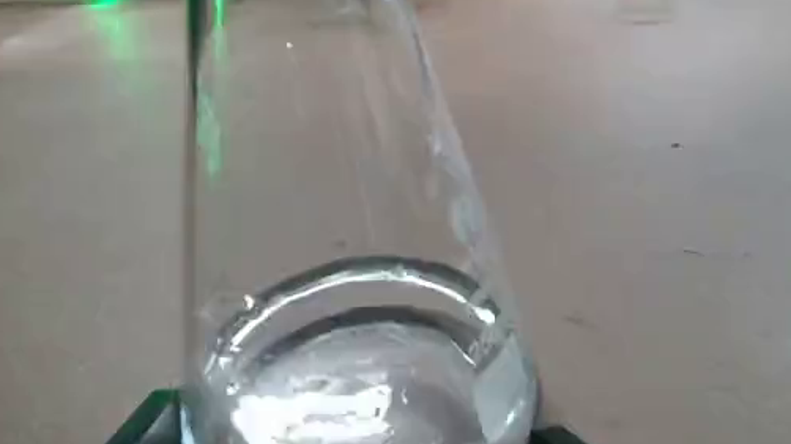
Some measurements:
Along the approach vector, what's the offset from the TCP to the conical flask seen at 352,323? Around 1.4 centimetres
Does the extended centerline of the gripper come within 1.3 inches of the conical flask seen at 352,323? Yes
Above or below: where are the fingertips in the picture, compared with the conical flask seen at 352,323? Below
